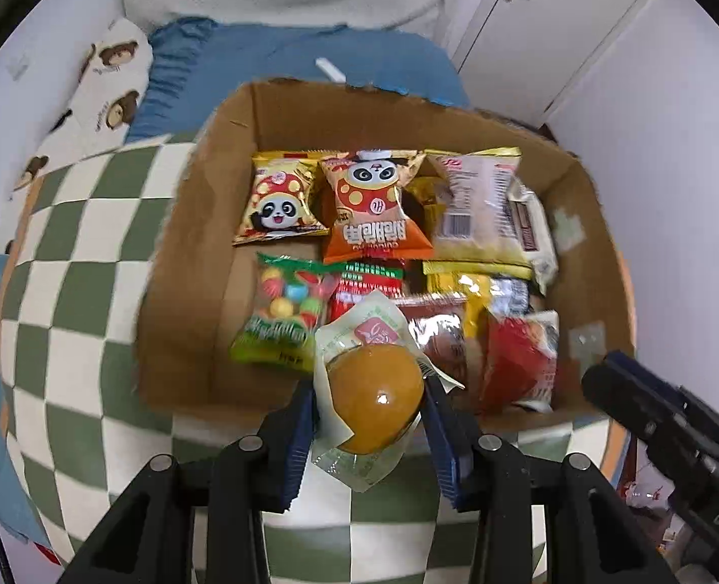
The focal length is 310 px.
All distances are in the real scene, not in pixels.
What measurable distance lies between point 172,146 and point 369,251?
0.27 m

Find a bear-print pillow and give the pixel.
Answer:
(108, 92)

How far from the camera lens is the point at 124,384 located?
206 millimetres

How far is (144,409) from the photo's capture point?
20.6cm

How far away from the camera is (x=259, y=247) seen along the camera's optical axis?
0.27 metres

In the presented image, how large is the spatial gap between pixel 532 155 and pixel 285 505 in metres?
0.33

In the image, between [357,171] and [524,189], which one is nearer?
[357,171]

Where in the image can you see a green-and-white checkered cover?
[88,314]

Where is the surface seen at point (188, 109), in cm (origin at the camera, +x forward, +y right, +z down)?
(75.7, -55.5, -59.4)

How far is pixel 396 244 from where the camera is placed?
0.23 meters

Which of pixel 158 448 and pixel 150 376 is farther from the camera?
pixel 158 448

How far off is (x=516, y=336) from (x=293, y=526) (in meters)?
0.26

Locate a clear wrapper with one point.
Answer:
(375,400)

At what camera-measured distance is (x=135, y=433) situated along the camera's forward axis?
19.8 cm

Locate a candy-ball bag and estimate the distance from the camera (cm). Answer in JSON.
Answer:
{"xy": [285, 309], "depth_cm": 22.2}

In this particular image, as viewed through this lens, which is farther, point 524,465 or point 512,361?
point 512,361

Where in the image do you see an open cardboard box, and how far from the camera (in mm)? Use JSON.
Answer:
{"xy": [204, 263], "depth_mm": 205}

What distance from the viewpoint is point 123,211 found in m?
0.25

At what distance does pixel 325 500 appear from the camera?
223 millimetres

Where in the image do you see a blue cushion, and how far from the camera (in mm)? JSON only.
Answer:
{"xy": [365, 56], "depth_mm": 976}

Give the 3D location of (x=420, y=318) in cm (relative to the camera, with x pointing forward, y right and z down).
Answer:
(24.4, 4.9, 2.1)

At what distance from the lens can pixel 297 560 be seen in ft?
0.67

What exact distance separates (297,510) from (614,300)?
33.9 centimetres
